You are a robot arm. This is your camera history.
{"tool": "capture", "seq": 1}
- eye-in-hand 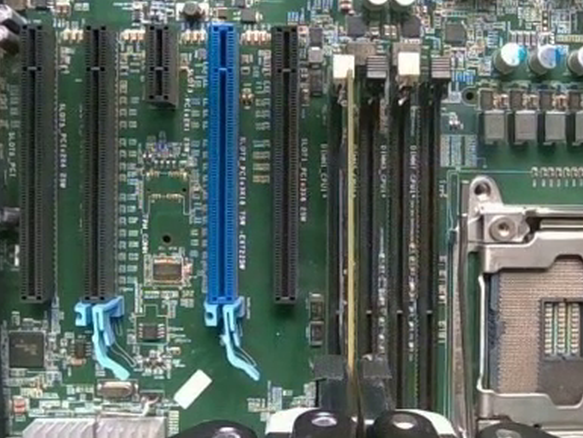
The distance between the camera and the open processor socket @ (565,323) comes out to 20.3 cm.
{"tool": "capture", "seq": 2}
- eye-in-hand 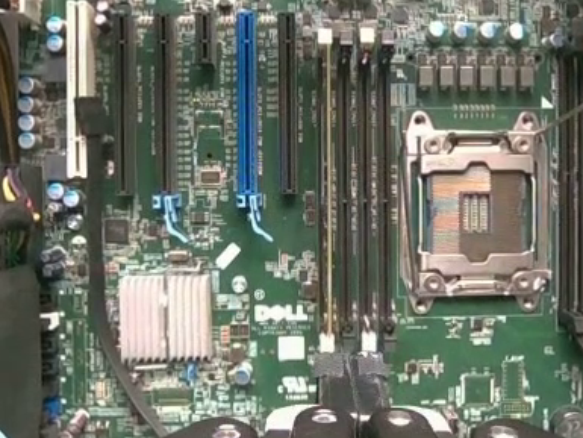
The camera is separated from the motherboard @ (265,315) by 30.8 cm.
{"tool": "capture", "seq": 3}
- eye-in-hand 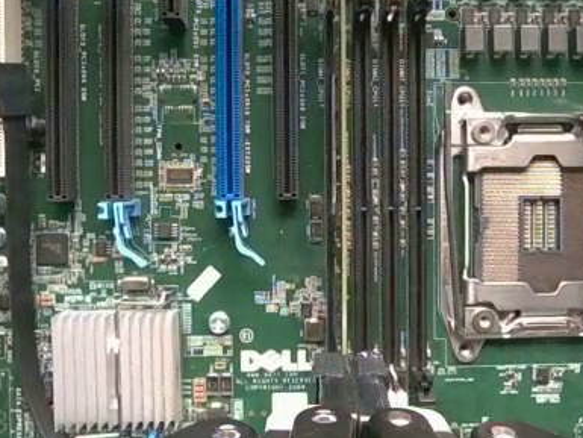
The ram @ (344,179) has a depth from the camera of 21.4 cm.
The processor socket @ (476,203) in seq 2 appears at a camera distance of 30.2 cm.
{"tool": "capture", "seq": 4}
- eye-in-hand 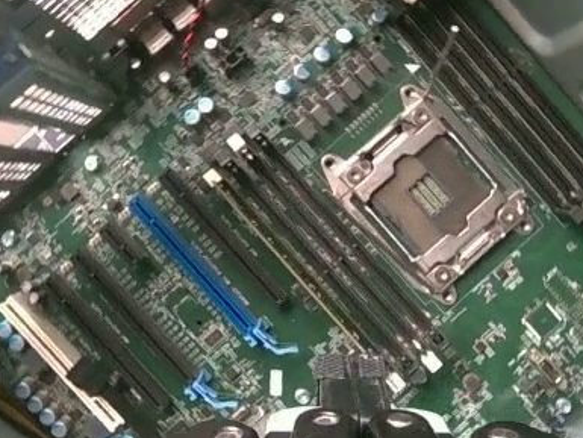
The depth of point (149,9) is 28.8 cm.
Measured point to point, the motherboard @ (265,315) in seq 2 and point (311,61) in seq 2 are 13.2 cm apart.
